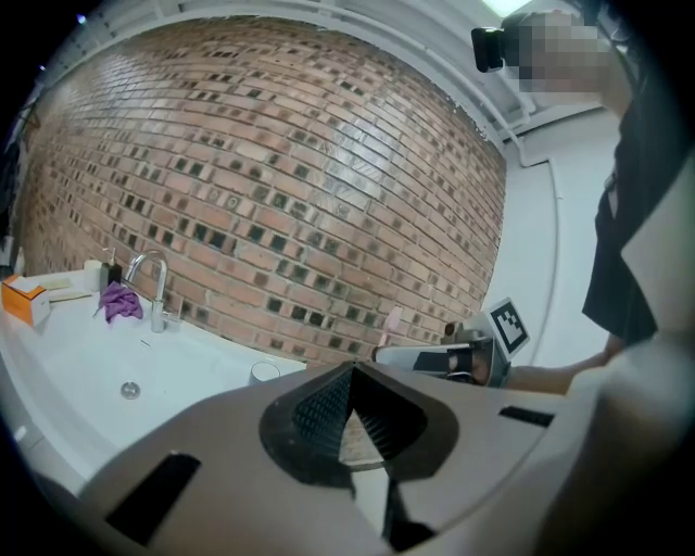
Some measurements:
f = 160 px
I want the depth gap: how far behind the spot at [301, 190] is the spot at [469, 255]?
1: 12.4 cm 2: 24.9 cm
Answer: 2
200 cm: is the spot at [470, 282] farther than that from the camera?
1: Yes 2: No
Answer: 2
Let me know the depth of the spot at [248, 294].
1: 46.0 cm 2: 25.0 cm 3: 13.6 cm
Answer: 1
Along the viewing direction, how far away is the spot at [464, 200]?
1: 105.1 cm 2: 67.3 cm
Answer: 2
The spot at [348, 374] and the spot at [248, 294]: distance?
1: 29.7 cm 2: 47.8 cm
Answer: 2
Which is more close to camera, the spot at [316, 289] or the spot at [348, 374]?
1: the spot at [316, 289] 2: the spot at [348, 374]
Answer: 2
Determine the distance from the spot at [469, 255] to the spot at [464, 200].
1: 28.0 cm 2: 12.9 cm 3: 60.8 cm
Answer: 1
